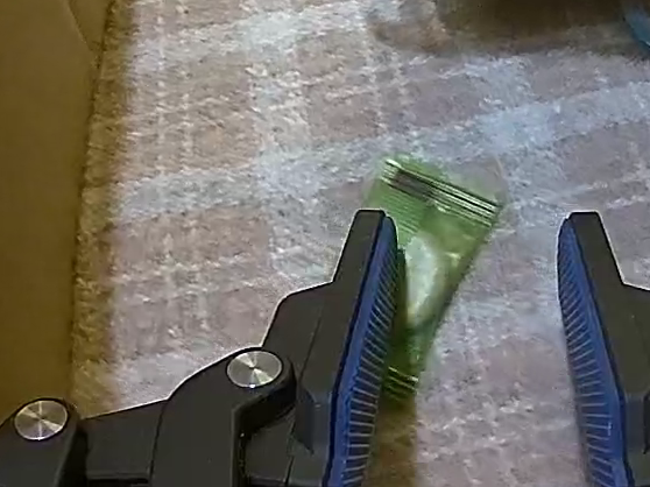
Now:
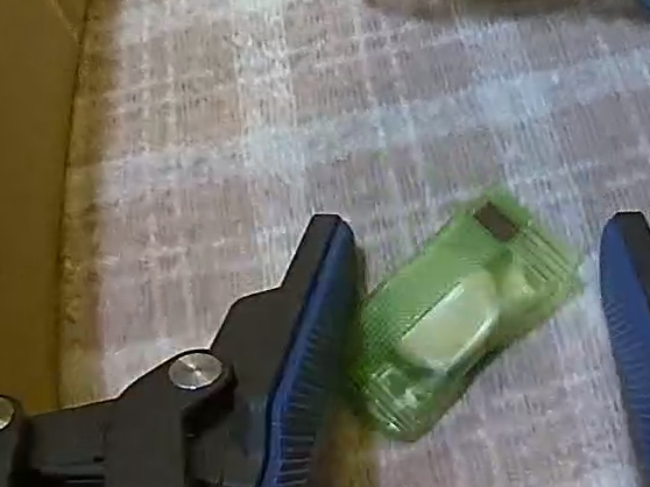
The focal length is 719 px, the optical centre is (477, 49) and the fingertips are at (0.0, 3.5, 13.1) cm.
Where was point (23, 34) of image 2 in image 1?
[49, 52]
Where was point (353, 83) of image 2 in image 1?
[365, 112]
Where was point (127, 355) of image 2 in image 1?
[141, 369]
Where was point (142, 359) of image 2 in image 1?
[160, 371]
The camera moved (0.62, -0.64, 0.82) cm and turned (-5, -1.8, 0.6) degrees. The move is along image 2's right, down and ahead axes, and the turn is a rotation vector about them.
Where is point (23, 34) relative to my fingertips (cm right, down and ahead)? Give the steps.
Match in image 1: (49, 52)
Lens distortion: too large to triangulate
Depth ~ 11.6 cm
Right of the camera ~ -8.6 cm
Down from the camera ~ -0.3 cm
From the fingertips = (right, down, depth) - fingertips = (-8.6, -0.3, 11.6) - (0.0, 3.5, 13.1) = (-8.6, -3.8, -1.5) cm
Between the fingers? no
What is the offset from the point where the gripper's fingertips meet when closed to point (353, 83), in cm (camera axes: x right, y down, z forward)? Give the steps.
Match in image 1: (365, 112)
Lens distortion: small
Corrected for the turn = (365, 112) rotated by (5, 1.8, -0.6) degrees = (389, 50)
Parallax in x = 389 - 353 = 36 px
Pixels from centre = 389 - 477 = -88 px
Depth = (focal length * move right - pixels from centre * move ahead) / parallax = (719 * 0.62 - (-88) * 0.82) / 36 = (445.78 - (-72.16)) / 36 = 517.94 / 36 = 14.4 cm
Right of the camera = (x - centre x) * depth / focal length = (353 - 477) * 14.4 / 719 = -2.5 cm
Down from the camera = (y - centre y) * depth / focal length = (83 - 49) * 14.4 / 719 = 0.7 cm
From the fingertips = (right, down, depth) - fingertips = (-2.5, 0.7, 14.4) - (0.0, 3.5, 13.1) = (-2.5, -2.8, 1.3) cm
Between the fingers? no
